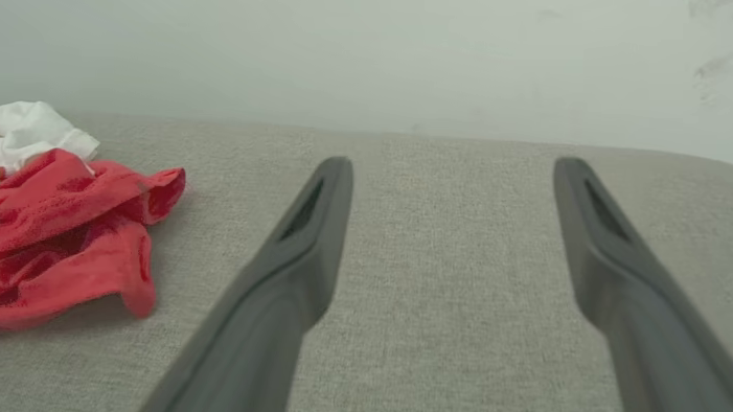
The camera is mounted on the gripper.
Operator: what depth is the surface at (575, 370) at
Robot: about 240 mm
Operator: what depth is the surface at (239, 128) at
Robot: about 455 mm
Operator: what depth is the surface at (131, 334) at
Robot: about 263 mm
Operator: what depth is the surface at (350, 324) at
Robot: about 262 mm
